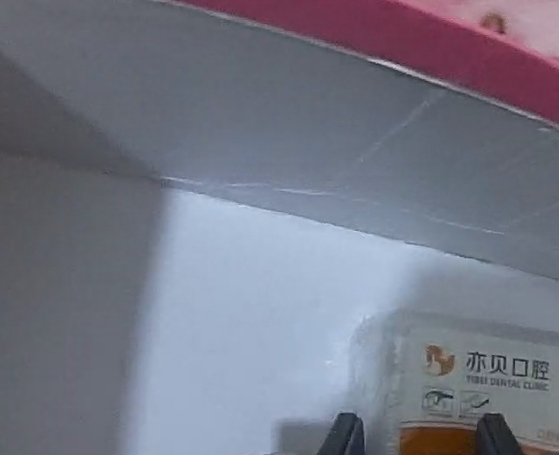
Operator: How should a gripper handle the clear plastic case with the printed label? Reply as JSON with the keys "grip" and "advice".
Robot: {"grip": "gentle", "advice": "Hold it by opposite edges and don't squeeze hard, as thin plastic can crack or pop open."}
Operator: For this photo, is the spot at pixel (202, 352) or the spot at pixel (400, 71) closer to the camera?
Robot: The spot at pixel (400, 71)
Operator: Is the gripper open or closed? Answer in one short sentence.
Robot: The gripper is open, with a gap between its two dark tips.
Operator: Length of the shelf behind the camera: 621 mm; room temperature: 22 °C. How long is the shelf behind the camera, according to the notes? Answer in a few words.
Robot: 621 mm
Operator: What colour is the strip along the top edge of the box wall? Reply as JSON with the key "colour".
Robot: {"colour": "pink"}
Operator: What's the as-the-crow-flies distance from the spot at pixel (400, 71) to the spot at pixel (85, 282) in centimeters? Roughly is fine.
Robot: Roughly 11 cm
Operator: Please report the distance between the lens and the floss case at (542, 405). Answer in centimeters. Roughly is fine.
Robot: Roughly 16 cm
Operator: Tell me the distance between the floss case at (542, 405) and the spot at pixel (61, 267). Answer in centimeters. Roughly is fine.
Robot: Roughly 14 cm
